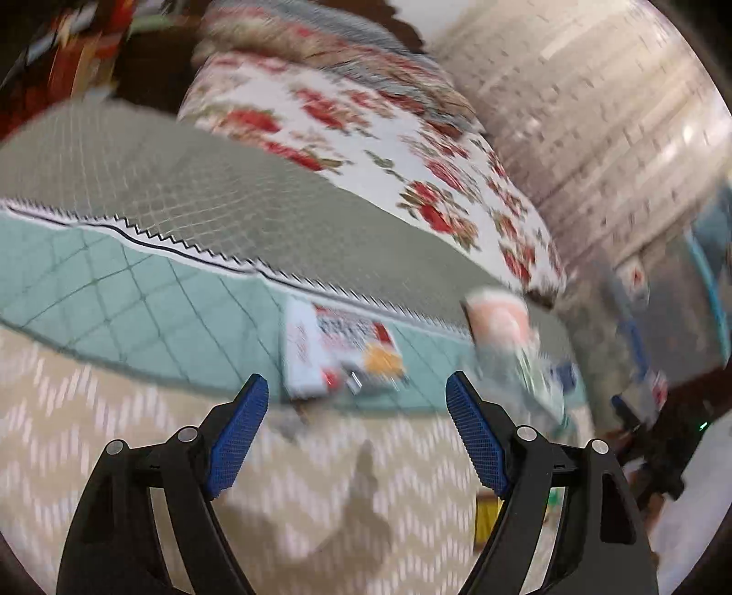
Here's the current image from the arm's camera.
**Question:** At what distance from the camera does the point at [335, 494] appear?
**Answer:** 0.135 m

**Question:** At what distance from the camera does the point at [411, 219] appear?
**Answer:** 0.483 m

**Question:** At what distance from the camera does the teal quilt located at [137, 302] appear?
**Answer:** 0.123 m

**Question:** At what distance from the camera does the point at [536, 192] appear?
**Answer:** 1.162 m

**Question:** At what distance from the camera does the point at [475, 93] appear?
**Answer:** 1.268 m

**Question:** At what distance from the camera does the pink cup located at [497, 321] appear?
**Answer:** 0.275 m

